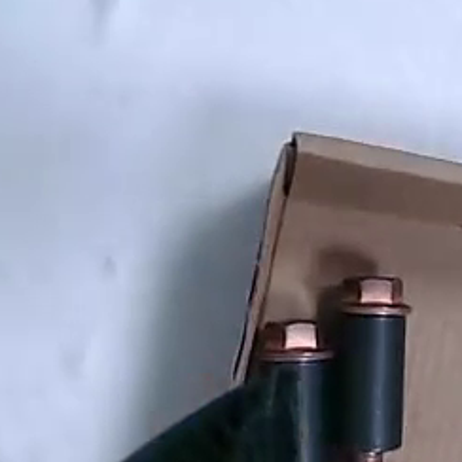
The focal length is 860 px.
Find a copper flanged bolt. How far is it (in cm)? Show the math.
Position in the image: (375, 311)
Edge pixels: (344, 422), (401, 425)
Size in pixels = sqrt((401 - 344)^2 + (425 - 422)^2) = 57 px
Real size ≈ 1.4 cm
Depth = focal length * real size / size in pixels = 860 * 1.4 / 57 = 21.1 cm
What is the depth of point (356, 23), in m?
0.22
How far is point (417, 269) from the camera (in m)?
0.22
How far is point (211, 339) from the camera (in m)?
0.22
